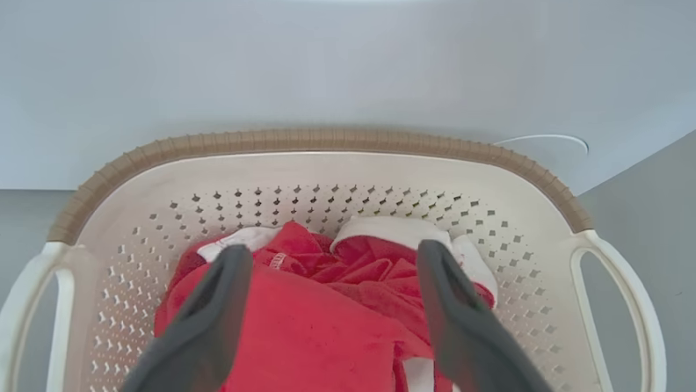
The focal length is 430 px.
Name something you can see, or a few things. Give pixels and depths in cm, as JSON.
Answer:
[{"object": "basket", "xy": [312, 138], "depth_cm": 26.0}, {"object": "clothes", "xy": [312, 348], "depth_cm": 23.0}]

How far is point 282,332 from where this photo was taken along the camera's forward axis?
23.2 cm

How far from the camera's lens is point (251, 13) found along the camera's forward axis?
0.19 meters

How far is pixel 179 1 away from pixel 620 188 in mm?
508

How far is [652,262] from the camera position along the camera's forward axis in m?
0.47

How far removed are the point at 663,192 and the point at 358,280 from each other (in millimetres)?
454

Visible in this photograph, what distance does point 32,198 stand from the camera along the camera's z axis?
33.9 cm

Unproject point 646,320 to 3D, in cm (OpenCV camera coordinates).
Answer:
(15.8, 6.6, 21.9)

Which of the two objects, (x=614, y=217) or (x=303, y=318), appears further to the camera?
(x=614, y=217)

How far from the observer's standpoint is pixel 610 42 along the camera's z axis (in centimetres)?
18.9

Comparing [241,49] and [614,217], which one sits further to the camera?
[614,217]

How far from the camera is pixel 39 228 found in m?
0.33

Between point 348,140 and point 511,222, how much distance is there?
0.13 meters

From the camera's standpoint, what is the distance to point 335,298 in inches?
9.44

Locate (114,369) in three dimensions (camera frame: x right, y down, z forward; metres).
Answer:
(-0.134, 0.100, 0.239)

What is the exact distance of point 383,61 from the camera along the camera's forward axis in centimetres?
21.4

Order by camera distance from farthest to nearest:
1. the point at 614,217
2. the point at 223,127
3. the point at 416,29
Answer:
the point at 614,217 > the point at 223,127 > the point at 416,29
